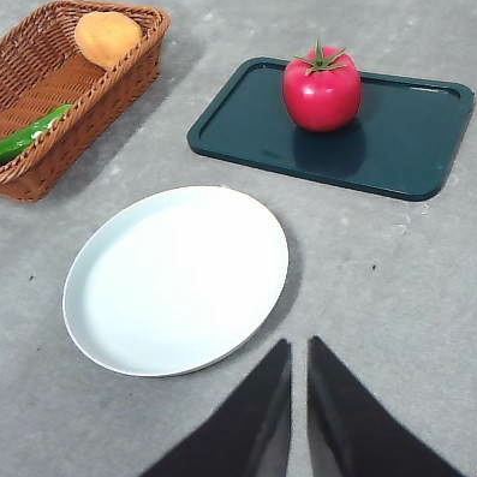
1. What's the camera's distance to the grey-white plate?
45.3 centimeters
2. Estimate the camera's range to the dark tray.
52.2 centimeters
3. Estimate the glossy red tomato's real width, not how big it looks in the image.
7.6 centimeters
4. Between the brown wicker basket and the glossy red tomato, which is nearer the lens?
the glossy red tomato
